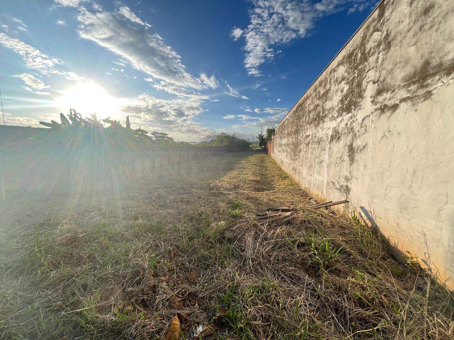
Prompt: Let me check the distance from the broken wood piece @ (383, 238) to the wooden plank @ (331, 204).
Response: ~125 centimetres

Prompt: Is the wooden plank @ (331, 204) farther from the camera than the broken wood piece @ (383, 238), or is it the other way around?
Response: the wooden plank

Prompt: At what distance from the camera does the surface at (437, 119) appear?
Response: ~241 centimetres

